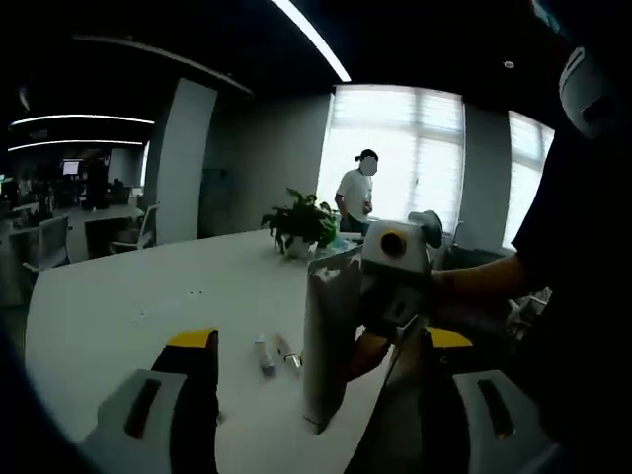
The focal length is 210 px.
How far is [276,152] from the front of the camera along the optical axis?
2879 millimetres

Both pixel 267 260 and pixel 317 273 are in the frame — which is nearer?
pixel 317 273

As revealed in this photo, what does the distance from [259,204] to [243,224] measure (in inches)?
18.35

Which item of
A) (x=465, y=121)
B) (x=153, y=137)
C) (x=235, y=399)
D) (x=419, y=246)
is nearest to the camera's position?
(x=419, y=246)

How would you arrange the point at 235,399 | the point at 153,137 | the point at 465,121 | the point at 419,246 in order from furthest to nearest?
the point at 153,137
the point at 465,121
the point at 235,399
the point at 419,246

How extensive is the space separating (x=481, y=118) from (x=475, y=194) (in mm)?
988

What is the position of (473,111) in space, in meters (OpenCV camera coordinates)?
(1.877, -1.544, 1.690)

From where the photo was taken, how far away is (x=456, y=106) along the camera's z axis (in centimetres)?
181.0

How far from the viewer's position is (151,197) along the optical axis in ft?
7.170

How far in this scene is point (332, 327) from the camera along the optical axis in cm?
10.4

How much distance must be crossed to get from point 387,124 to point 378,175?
67.9 centimetres

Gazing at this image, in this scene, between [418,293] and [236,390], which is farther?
[236,390]

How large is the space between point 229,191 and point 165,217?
1284 mm

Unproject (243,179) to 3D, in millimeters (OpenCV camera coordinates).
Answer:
(-1262, -948, 3177)

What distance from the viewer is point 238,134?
3.166 meters

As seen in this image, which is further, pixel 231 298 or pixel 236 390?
pixel 231 298

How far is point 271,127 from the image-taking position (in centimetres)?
288.5

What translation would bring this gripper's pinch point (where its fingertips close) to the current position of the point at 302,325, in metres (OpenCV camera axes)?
(-0.047, 0.197, 0.424)

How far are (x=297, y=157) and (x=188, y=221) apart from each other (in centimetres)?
187.7

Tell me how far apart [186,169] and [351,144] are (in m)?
2.322

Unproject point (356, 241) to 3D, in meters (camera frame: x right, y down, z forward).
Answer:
(0.303, 0.036, 1.717)

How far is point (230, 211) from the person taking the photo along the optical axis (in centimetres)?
335.6

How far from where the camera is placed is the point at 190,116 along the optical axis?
2186 mm

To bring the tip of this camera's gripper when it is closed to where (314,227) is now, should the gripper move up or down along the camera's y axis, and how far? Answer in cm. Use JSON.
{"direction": "up", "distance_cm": 9.8}

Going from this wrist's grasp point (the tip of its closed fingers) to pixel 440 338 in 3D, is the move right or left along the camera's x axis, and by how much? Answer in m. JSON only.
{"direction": "right", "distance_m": 0.064}

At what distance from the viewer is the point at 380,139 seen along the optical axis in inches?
91.08

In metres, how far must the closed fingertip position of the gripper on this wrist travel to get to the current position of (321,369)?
0.034
